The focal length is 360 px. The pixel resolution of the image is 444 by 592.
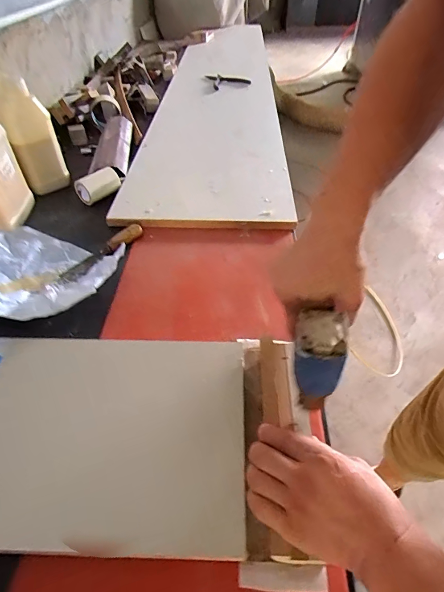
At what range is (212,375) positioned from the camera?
0.455 meters

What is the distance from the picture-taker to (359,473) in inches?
12.11

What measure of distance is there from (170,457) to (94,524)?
9.4 cm

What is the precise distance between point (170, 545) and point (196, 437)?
107mm

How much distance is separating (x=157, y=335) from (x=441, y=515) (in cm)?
110.3

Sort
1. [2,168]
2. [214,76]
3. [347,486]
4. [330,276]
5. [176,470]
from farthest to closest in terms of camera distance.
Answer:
[214,76] > [2,168] > [176,470] > [330,276] > [347,486]

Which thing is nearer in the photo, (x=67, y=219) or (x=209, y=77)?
(x=67, y=219)

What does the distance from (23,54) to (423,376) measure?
1655mm

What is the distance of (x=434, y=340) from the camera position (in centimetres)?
143.2

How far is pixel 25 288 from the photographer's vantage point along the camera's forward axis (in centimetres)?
60.0

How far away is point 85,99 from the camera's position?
108.3cm

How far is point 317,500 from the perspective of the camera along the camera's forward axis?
296mm

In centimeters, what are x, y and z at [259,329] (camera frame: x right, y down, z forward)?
(5.6, 5.0, 52.9)

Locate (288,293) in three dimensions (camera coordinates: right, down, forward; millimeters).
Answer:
(64, -2, 346)

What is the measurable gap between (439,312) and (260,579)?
5.080 ft

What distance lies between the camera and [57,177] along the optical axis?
826mm

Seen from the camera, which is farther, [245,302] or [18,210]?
[18,210]

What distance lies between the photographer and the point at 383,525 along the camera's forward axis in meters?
0.280

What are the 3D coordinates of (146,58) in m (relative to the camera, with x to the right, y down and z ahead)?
(-0.326, -1.023, 1.542)

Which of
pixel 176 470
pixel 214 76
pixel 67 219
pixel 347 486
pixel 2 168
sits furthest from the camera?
pixel 214 76

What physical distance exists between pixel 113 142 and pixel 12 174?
1.050 feet

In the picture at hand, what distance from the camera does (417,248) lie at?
1939 millimetres

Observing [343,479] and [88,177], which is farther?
[88,177]
